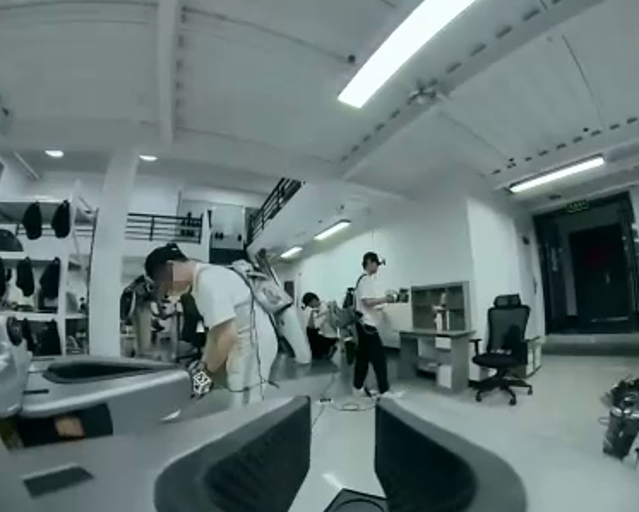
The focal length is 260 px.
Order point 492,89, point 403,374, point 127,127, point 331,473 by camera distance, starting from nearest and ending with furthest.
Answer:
point 331,473, point 492,89, point 127,127, point 403,374

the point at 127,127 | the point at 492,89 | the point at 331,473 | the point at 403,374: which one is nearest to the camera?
the point at 331,473

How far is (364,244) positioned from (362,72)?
3.273 metres

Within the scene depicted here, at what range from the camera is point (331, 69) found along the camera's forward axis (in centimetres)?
178.2

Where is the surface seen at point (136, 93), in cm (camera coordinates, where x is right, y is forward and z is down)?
(-161.2, 185.2, -142.4)

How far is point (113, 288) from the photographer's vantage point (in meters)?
2.011

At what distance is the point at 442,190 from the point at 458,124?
99.2 centimetres

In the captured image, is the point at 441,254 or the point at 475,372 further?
the point at 441,254

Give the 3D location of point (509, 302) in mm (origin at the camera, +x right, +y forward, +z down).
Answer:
(2191, 2498, 513)

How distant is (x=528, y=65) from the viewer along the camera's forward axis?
141.1 cm

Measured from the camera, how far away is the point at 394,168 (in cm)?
322.5

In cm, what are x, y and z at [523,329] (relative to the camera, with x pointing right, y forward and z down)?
(217.7, 221.4, 77.1)

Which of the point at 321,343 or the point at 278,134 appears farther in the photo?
the point at 321,343

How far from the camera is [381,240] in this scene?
13.428 feet

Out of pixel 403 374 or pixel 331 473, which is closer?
pixel 331 473

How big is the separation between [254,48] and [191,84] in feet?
2.141

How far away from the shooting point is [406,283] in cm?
350.7

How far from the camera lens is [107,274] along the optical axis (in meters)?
1.995

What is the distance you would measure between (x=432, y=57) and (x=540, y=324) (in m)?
4.365

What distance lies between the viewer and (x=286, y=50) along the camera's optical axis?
1608 mm

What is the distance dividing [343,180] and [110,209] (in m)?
2.502

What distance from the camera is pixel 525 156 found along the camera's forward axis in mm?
2603

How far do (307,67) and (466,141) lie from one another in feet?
6.225
